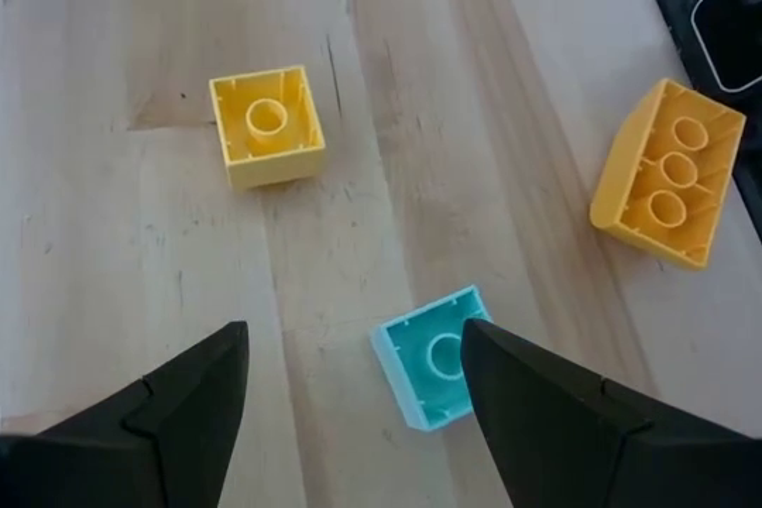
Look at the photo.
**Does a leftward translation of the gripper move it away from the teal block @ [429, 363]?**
Yes

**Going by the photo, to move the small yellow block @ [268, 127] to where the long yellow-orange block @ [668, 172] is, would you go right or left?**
right

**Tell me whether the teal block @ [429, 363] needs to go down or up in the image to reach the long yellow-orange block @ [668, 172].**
up

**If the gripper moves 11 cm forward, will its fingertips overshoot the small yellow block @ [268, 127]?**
Yes

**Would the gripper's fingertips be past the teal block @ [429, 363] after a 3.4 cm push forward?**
Yes

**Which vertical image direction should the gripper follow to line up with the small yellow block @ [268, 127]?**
up

